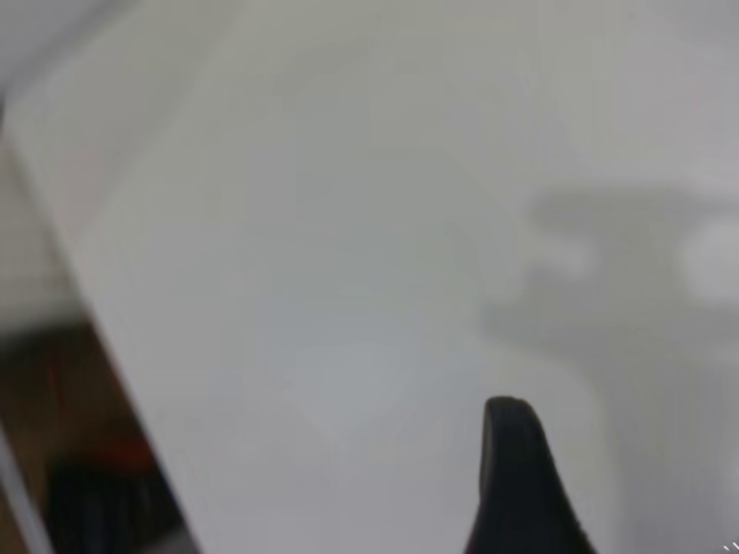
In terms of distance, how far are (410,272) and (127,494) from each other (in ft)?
3.694

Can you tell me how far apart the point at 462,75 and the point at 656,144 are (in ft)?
0.439

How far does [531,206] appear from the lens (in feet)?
1.554

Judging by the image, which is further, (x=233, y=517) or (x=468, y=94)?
(x=233, y=517)

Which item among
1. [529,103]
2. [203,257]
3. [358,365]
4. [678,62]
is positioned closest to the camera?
[678,62]

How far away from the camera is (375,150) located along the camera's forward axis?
50.8 centimetres

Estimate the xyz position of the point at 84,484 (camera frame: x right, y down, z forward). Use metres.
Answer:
(-0.573, 0.390, 1.399)

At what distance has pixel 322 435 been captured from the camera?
21.39 inches

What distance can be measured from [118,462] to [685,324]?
1290 millimetres

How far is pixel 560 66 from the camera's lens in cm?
46.0

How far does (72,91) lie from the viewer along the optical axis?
59.7 cm

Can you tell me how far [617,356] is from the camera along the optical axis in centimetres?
46.4

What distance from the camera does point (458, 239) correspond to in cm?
49.3

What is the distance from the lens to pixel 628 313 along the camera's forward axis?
45.9cm

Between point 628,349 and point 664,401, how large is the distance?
3.9 cm

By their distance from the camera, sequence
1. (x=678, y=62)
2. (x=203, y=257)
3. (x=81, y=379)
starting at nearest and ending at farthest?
(x=678, y=62), (x=203, y=257), (x=81, y=379)

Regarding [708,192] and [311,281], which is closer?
[708,192]

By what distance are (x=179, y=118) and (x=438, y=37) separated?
0.216 metres

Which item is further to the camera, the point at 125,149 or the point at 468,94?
the point at 125,149

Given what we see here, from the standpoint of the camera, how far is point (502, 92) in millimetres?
474

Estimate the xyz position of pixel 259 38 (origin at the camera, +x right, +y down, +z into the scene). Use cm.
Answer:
(-8.9, -18.5, 53.4)

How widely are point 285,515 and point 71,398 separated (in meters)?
1.141

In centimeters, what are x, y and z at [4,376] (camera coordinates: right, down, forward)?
(-74.9, 18.4, 143.3)
